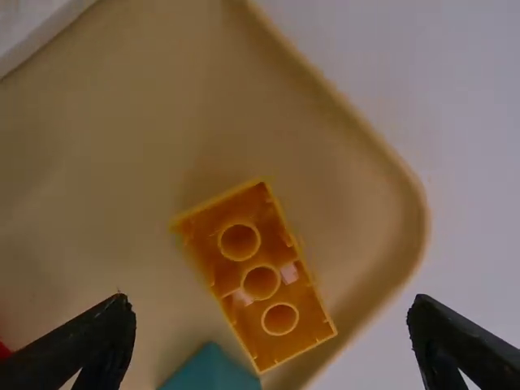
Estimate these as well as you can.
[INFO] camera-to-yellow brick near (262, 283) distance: 10.5cm.
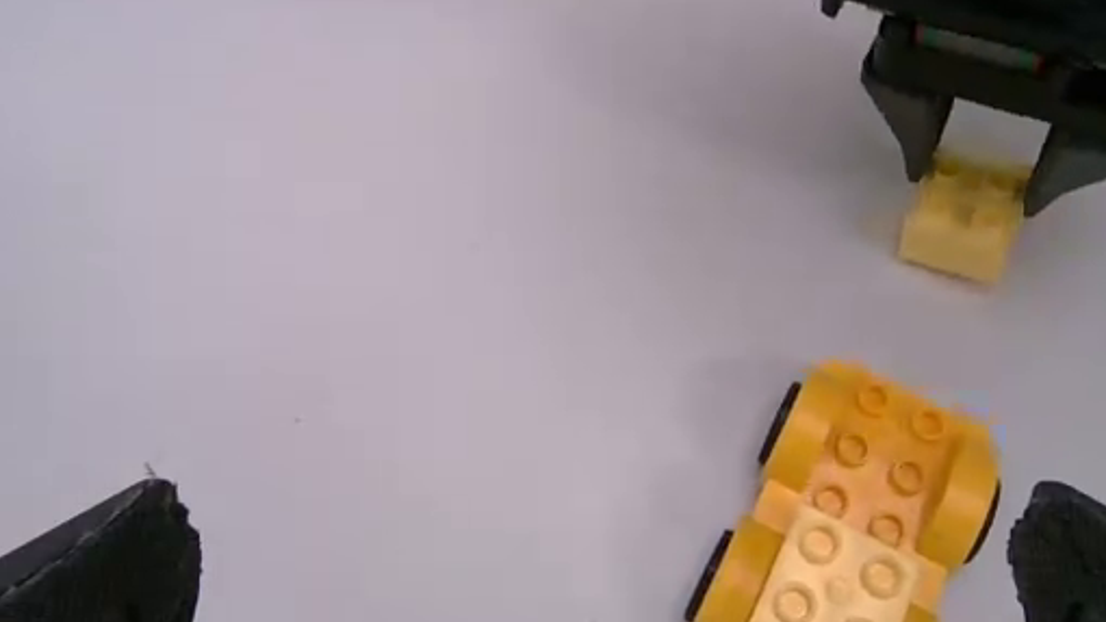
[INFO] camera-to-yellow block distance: 26.8cm.
